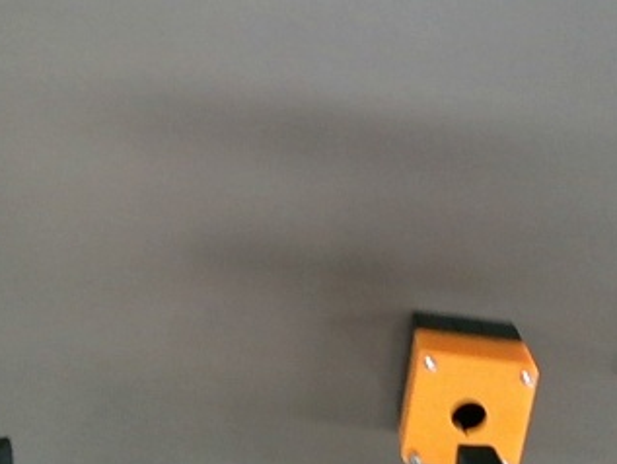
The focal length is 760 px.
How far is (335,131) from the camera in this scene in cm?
48.3

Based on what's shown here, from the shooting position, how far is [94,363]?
0.545m

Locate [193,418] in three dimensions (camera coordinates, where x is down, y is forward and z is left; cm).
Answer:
(13.5, 55.4, 8.4)

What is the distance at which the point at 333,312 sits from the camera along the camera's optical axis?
52.2 centimetres

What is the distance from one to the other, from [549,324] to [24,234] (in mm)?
365

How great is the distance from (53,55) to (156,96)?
72mm

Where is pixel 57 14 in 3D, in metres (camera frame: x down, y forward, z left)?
(-0.139, 0.469, 0.160)

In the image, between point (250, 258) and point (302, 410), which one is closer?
point (250, 258)

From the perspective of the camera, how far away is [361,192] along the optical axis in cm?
49.5

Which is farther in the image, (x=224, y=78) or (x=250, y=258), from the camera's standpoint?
(x=250, y=258)

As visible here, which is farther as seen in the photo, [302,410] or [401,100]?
[302,410]

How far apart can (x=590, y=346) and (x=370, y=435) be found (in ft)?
0.541

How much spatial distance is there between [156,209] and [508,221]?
0.766ft

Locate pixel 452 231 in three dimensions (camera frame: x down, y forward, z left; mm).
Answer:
(-1, 500, -95)

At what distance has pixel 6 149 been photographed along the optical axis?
0.498 m

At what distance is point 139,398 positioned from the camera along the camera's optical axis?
1.810ft

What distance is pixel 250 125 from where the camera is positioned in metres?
0.485

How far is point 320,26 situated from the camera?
46.3 centimetres

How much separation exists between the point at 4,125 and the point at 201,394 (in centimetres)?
23.2

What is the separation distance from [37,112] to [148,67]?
82 millimetres

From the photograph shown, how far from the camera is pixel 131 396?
0.551 metres
